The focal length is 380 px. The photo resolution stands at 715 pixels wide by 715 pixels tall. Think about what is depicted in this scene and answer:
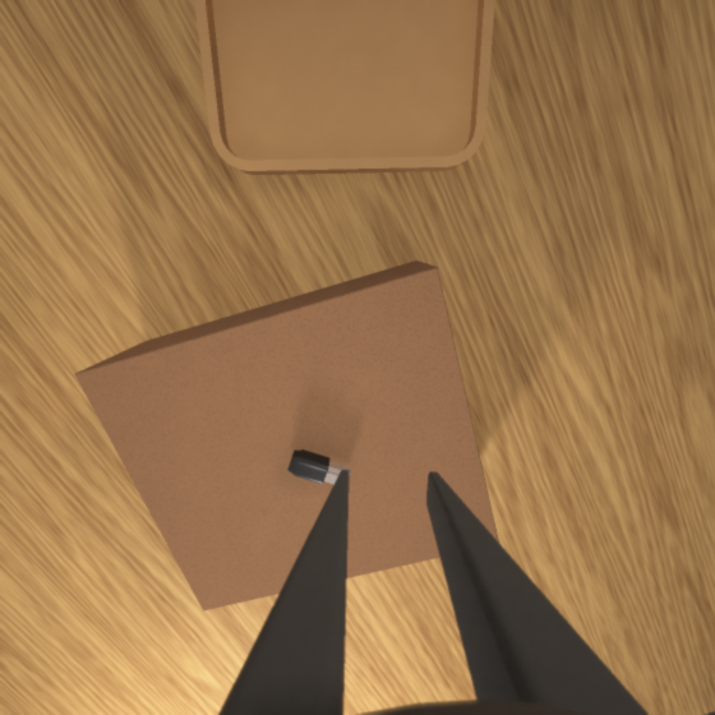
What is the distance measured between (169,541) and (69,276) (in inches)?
8.65

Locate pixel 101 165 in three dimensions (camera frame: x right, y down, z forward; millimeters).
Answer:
(-187, -140, 274)

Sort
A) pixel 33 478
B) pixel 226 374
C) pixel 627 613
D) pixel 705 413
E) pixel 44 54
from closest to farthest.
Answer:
pixel 226 374 → pixel 44 54 → pixel 705 413 → pixel 33 478 → pixel 627 613

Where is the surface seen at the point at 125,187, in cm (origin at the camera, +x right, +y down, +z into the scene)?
(-17.2, -12.6, 27.8)

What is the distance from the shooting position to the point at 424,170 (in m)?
0.270

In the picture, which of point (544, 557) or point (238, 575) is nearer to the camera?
point (238, 575)

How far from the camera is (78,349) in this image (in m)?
0.315

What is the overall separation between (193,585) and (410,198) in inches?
13.11

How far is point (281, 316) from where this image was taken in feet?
0.728

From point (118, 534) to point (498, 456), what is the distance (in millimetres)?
377

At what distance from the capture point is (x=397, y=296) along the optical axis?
0.716 ft

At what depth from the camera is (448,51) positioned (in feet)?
0.821

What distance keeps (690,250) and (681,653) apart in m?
0.441

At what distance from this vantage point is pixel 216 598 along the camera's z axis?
0.286 metres

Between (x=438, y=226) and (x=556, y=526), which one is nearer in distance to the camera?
(x=438, y=226)

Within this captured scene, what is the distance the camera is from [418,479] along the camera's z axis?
0.255 m

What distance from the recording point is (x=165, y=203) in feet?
0.923
